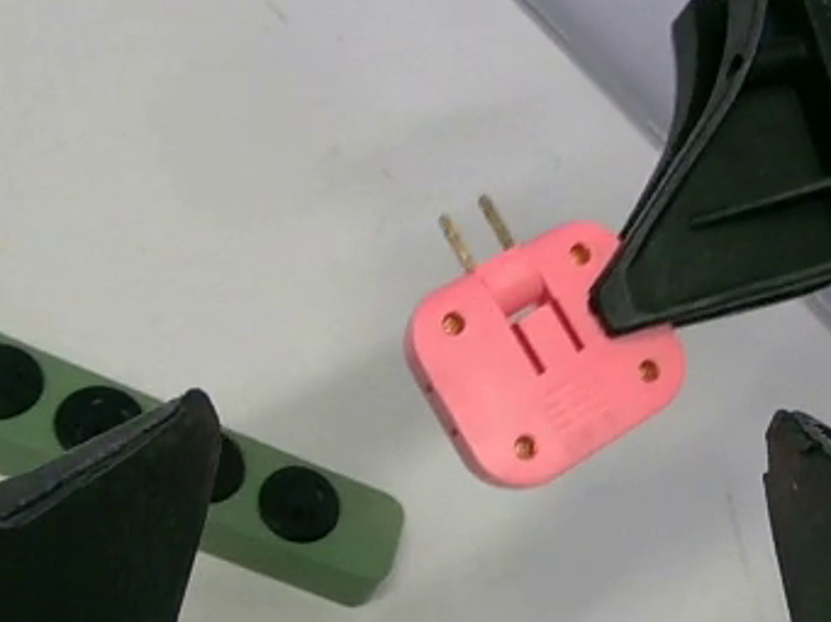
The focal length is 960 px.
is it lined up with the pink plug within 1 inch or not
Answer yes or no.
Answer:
No.
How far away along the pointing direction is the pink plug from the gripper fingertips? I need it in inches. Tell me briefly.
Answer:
Approx. 2 inches.
